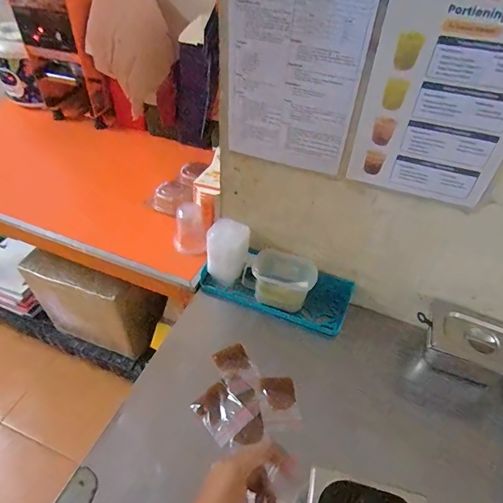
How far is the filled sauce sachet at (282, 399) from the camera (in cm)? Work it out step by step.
Edge pixels: (279, 376), (279, 428)
True size ≈ 9.6 cm
Size in pixels = 428 - 376 = 52 px
Focal length ≈ 360 px
Depth = focal length × true size / size in pixels = 360 × 9.6 / 52 = 66.5 cm
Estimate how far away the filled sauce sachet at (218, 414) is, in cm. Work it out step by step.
Edge pixels: (203, 393), (238, 432)
True size ≈ 9.2 cm
Size in pixels = √((238 - 203)² + (432 - 393)²) = 52 px
Depth = focal length × true size / size in pixels = 360 × 9.2 / 52 = 63.7 cm
